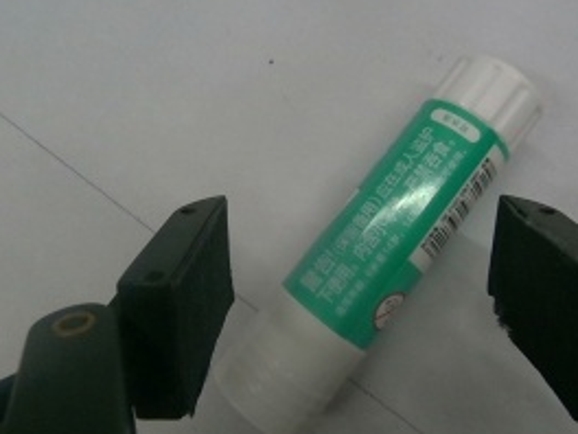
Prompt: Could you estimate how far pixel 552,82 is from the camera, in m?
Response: 0.123

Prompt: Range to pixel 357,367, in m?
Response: 0.121

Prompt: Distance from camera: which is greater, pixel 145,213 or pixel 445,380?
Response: pixel 145,213

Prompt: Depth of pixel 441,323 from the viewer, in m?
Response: 0.119

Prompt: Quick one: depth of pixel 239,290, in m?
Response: 0.131

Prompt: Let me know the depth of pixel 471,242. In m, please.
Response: 0.120

